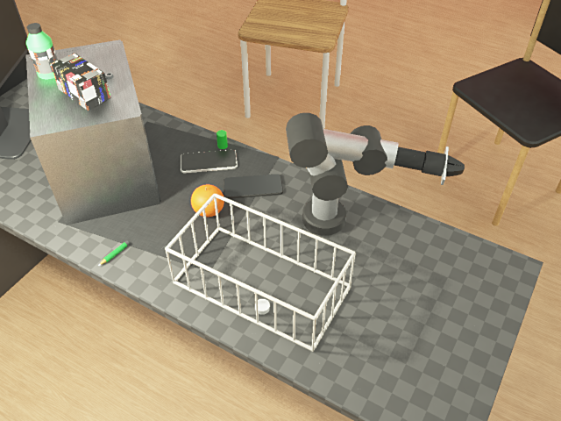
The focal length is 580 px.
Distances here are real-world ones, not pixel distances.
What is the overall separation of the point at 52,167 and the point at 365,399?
86.1 cm

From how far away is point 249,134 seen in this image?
9.284 ft

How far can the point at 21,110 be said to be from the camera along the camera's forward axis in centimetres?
178.7

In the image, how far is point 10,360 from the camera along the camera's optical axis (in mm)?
2013

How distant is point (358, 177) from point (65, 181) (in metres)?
1.514

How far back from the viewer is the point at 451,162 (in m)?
1.394

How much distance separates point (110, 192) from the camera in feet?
4.746

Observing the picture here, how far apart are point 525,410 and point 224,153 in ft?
4.173

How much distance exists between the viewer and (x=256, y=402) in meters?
1.904

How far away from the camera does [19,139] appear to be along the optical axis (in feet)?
5.548

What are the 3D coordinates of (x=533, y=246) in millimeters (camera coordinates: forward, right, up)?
(2345, 1026, -147)

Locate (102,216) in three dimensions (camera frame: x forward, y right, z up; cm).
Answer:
(149.4, -45.6, -1.5)

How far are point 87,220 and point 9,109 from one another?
0.563 metres

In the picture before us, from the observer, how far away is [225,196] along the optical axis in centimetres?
153.6

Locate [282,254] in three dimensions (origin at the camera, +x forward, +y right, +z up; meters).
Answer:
(1.400, 0.005, -0.107)

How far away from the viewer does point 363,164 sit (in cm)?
139.5
